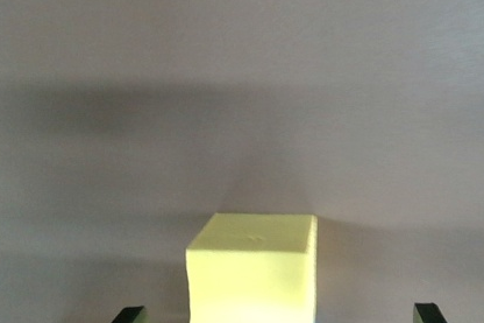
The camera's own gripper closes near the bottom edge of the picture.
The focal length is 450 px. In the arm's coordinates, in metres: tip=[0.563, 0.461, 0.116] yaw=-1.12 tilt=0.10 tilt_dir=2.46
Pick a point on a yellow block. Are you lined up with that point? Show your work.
Yellow block: at (251, 290)
Going straight down, the gripper lands at: (299, 248)
Gap right in the picture ≈ -0.023 m
Gap up in the picture ≈ -0.019 m
Picture right, in the arm's axes = (cos(yaw), sin(yaw)) = (cos(-1.12), sin(-1.12)) = (0.436, -0.900)
Picture up, in the arm's axes = (-sin(yaw), cos(yaw)) = (0.900, 0.436)
Move = gap right · picture right + gap up · picture up = -0.023 · (0.436, -0.900) + (-0.019) · (0.900, 0.436) = (-0.027, 0.012) m
Target = tip + move = (0.563, 0.461) + (-0.027, 0.012) = (0.536, 0.473) m
Distance to move = √((-0.027)² + 0.012²) = 0.030 m
Lined up (within 0.02 m)? 0.030 ≥ 0.02, so no
